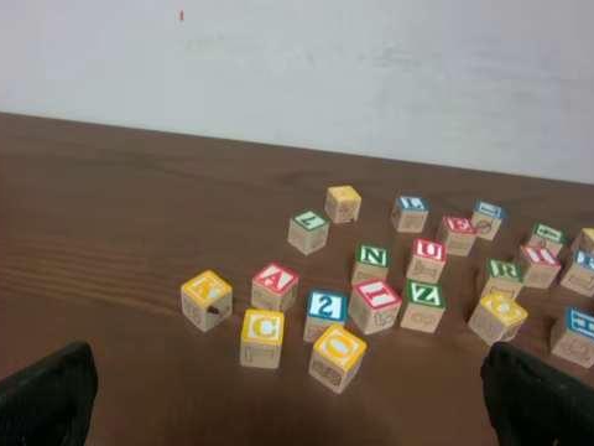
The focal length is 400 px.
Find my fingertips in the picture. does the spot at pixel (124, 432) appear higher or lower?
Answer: Lower.
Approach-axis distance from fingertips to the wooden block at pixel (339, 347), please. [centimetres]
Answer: 14.7 cm.
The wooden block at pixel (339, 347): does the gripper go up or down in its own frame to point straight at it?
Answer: Down.
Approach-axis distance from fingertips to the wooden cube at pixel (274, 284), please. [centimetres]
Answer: 20.4 cm.
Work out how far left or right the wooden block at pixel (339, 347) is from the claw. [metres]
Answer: 0.038 m to the right.
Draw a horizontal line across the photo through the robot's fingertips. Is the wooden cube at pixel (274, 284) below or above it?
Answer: Above.
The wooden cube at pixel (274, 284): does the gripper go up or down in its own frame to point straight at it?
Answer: Down.
